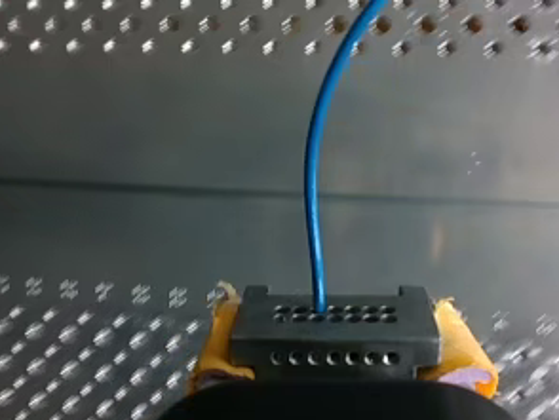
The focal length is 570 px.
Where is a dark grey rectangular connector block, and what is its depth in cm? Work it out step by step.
Location: (371, 339)
Endpoints: (232, 333), (438, 333)
Size in the image = 438 - 232 = 206 px
True size ≈ 3.9 cm
Depth = focal length * true size / size in the image = 570 * 3.9 / 206 = 10.8 cm
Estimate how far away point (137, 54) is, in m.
0.277
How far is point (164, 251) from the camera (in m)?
0.290
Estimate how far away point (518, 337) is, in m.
0.268
